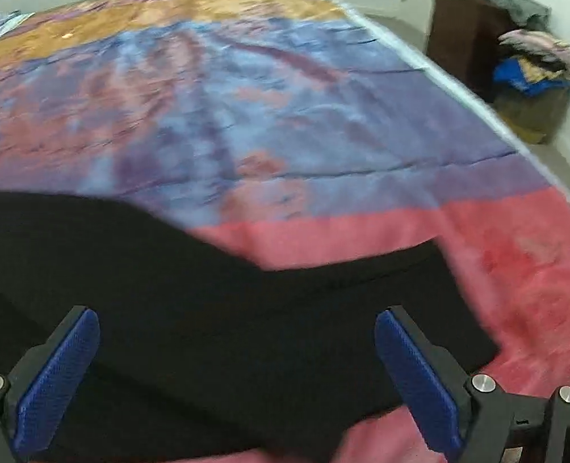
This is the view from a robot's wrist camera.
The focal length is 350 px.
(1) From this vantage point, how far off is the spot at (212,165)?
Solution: 0.383 m
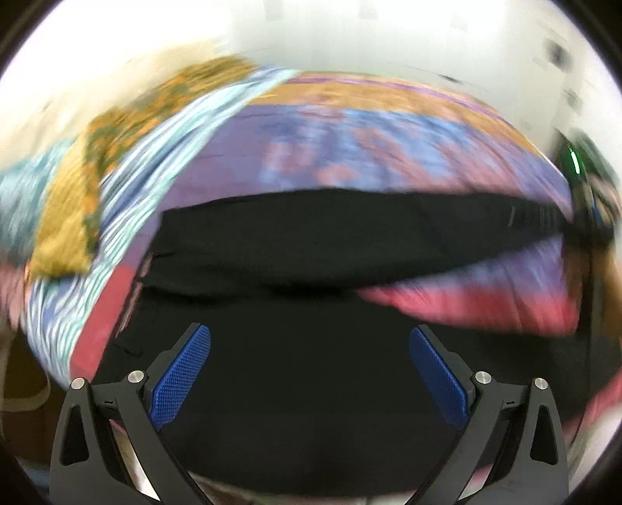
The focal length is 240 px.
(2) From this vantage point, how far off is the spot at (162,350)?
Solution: 0.218 m
